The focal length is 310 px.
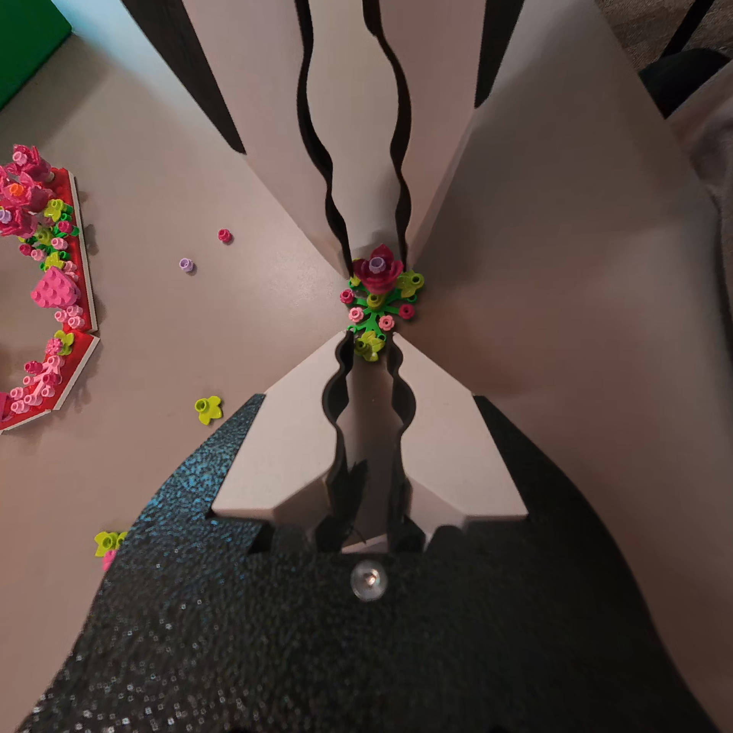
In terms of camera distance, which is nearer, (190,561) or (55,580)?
(190,561)

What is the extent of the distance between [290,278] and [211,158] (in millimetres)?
109

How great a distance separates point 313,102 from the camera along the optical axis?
0.640 ft

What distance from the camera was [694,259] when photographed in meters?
0.14

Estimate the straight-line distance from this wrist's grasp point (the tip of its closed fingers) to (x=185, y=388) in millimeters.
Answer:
107

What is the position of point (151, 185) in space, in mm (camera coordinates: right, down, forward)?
(-145, -122, 208)

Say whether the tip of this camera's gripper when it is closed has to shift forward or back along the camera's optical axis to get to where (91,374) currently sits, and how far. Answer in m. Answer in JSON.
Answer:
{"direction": "forward", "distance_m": 0.033}

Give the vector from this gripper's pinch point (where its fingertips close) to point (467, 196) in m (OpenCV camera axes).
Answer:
(0.054, -0.075, 0.011)

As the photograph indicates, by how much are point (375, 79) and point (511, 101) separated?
8.3 centimetres

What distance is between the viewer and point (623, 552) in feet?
0.40

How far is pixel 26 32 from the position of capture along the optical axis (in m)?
0.24

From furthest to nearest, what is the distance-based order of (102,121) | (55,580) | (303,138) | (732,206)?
(102,121) > (55,580) > (732,206) > (303,138)

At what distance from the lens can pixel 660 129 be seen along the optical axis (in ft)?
0.49

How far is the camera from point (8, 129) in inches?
9.80

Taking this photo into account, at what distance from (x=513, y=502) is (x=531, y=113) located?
201 millimetres

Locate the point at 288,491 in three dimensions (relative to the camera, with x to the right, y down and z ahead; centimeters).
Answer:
(-1.7, 2.7, 6.7)

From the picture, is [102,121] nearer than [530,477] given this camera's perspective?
No

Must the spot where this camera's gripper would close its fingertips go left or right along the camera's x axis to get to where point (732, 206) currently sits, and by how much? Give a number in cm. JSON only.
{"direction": "right", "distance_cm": 14.1}

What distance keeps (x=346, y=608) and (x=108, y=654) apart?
0.114 feet

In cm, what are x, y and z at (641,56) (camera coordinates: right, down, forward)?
(88.1, -99.4, 98.6)

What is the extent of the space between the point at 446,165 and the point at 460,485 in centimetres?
9.7

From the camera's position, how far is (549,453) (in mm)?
132

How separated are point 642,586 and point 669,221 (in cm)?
15.6

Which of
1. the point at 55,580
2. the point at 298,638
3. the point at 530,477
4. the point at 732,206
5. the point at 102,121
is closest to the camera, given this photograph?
the point at 298,638

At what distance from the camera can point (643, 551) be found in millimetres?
119

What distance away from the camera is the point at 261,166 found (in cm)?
9.7
